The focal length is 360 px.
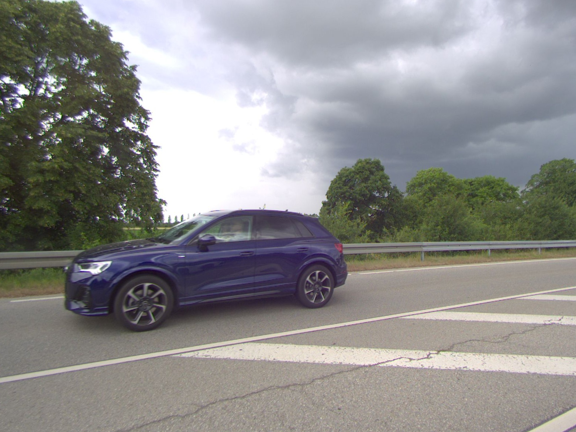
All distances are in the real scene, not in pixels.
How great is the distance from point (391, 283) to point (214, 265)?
173 inches

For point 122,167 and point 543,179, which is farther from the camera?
point 543,179

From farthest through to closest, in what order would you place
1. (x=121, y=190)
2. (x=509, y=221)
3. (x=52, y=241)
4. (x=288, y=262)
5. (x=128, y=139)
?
(x=509, y=221) > (x=128, y=139) > (x=121, y=190) > (x=52, y=241) > (x=288, y=262)

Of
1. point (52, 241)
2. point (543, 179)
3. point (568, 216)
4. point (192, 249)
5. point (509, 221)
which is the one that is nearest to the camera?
point (192, 249)

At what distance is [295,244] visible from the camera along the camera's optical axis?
591 centimetres

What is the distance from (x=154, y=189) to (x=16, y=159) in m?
5.03

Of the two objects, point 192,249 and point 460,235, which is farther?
point 460,235

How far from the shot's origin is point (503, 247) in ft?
59.5

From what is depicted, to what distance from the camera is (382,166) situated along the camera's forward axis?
1686 inches

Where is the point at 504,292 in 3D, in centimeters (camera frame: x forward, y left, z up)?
(713, -438, -149)

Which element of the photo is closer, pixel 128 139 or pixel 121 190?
pixel 121 190

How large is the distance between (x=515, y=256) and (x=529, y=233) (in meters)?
6.47

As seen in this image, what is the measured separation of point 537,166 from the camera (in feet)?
222

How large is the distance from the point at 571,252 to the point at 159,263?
64.5ft

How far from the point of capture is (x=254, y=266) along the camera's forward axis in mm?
5518

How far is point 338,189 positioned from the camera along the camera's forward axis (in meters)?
39.2

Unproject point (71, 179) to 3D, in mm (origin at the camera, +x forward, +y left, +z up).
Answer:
(10853, 6266, 1009)

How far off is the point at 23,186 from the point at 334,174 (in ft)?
111

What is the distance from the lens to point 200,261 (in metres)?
5.09

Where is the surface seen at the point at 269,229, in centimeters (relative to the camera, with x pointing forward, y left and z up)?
(695, 35, -25)

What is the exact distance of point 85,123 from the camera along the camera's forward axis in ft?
42.1

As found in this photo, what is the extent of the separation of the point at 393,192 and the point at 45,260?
121ft

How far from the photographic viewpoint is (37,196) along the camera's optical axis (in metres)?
10.2
